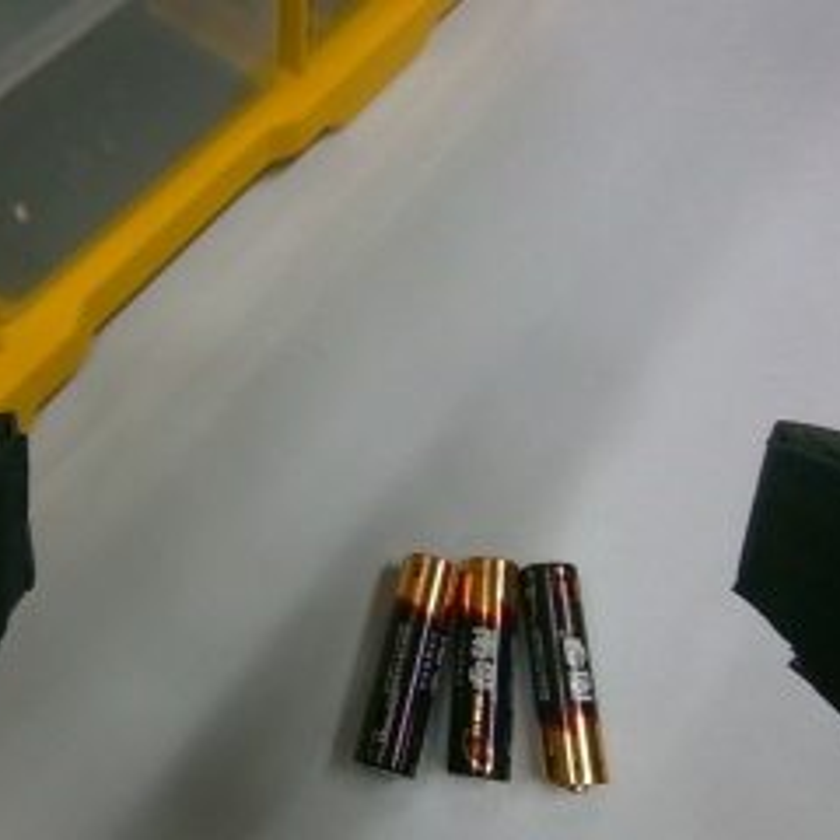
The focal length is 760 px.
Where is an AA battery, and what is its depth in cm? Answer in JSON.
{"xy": [547, 579], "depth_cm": 17.9}
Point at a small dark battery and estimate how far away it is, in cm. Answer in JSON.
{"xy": [393, 722], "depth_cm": 16.6}
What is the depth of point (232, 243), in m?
0.232
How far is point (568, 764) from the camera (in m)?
0.164
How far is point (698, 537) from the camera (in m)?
0.199
